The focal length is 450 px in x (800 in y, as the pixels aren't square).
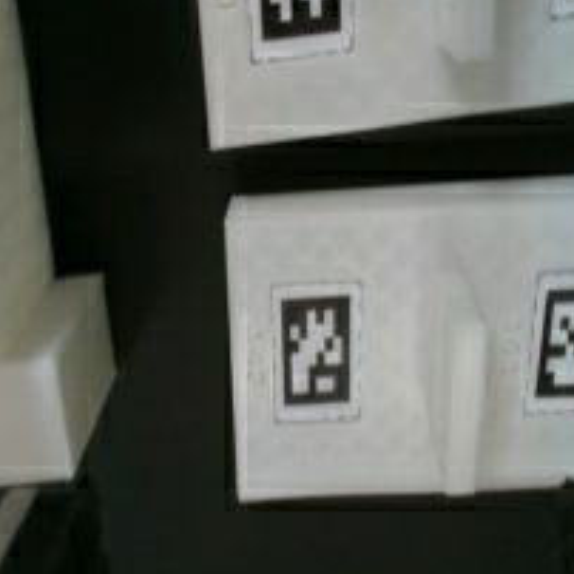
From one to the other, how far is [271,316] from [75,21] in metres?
0.071

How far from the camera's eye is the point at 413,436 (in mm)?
136

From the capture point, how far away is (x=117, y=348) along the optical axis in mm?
146

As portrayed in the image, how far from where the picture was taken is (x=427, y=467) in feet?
0.452

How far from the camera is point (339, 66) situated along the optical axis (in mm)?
113

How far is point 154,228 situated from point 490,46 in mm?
95

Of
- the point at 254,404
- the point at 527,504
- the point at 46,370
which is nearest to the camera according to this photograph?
the point at 46,370

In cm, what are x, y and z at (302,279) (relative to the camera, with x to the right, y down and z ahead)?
(0.4, -0.1, 12.6)

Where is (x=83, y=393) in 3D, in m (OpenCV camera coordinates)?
(-0.056, 0.017, 0.126)

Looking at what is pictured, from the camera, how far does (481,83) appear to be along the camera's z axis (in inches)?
4.43

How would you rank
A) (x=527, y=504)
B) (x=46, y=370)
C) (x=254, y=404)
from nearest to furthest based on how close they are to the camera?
1. (x=46, y=370)
2. (x=254, y=404)
3. (x=527, y=504)

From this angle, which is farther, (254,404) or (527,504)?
(527,504)

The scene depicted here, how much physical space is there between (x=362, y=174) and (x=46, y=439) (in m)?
0.094

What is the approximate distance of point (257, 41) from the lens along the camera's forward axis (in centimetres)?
11.3

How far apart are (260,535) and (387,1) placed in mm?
109

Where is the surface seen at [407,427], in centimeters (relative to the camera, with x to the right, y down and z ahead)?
(3.6, 2.4, 13.5)

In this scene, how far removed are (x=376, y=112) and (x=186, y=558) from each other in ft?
0.368

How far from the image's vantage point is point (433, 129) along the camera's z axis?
0.127 m

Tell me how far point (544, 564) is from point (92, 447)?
0.530 feet

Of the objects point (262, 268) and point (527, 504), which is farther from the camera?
point (527, 504)

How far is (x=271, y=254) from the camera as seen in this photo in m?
0.125

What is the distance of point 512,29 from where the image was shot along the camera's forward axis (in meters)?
0.110

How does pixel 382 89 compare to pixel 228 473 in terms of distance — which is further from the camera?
pixel 228 473
